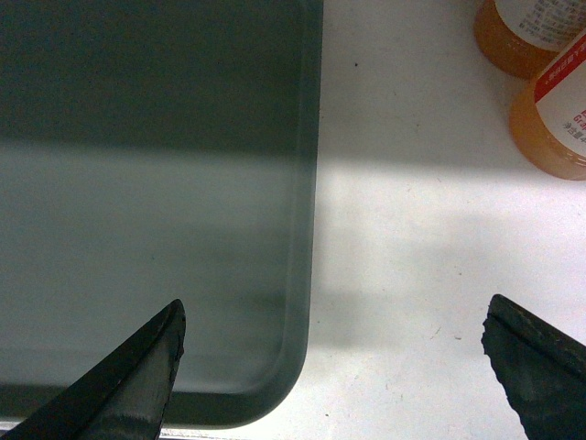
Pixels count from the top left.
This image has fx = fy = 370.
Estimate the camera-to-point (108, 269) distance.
roughly 16.4 centimetres

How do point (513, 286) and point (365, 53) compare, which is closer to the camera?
point (513, 286)

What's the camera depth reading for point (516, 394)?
roughly 8.7 centimetres

